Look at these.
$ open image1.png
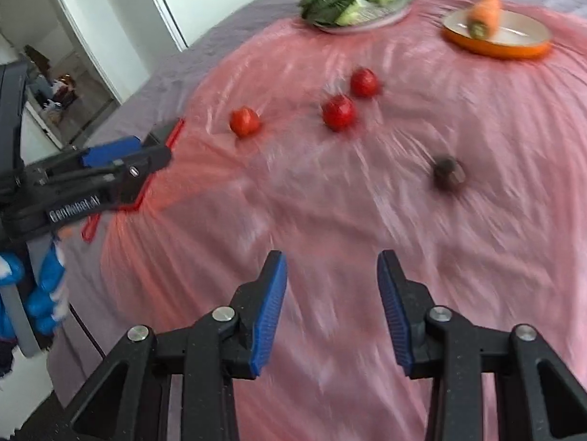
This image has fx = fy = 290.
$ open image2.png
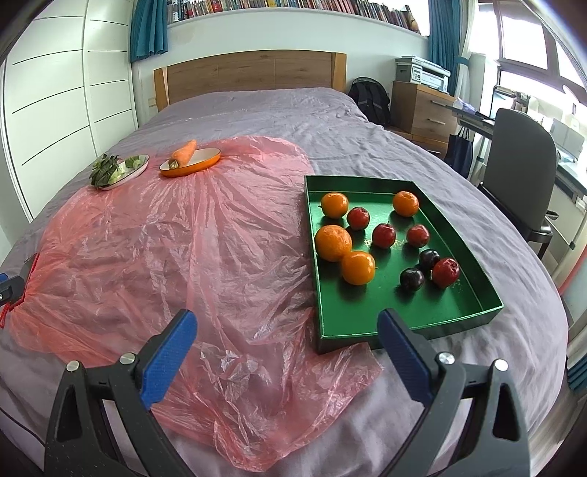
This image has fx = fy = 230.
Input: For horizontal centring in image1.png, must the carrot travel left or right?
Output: Left.
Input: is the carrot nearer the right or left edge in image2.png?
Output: Left.
